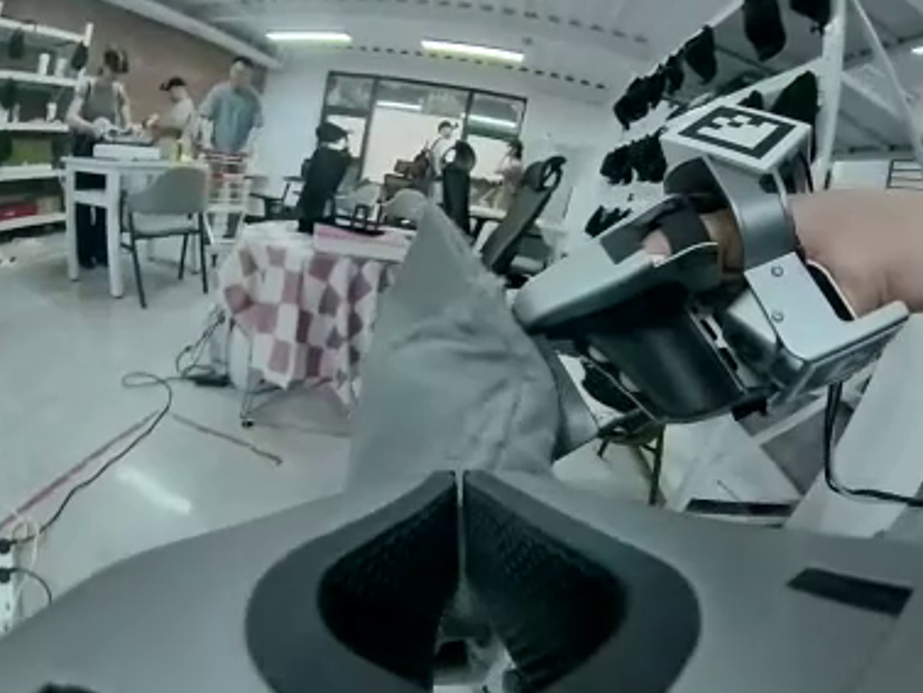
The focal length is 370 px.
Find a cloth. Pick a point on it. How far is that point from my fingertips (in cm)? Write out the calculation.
Where the fingertips would meet: pixel (474, 468), depth ≈ 11.0 cm
Cloth: pixel (304, 304), depth ≈ 90.2 cm
Forward = object depth − fingertip depth = 90.2 − 11.0 = 79.2 cm
Right of the fingertips ≈ -37.4 cm
Down from the fingertips ≈ -3.6 cm
Distance = √(forward² + right² + down²) = √(79.2² + (-37.4)² + (-3.6)²) = 87.7 cm
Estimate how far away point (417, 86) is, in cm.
445.5
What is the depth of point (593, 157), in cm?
478.4
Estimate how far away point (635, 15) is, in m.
2.796
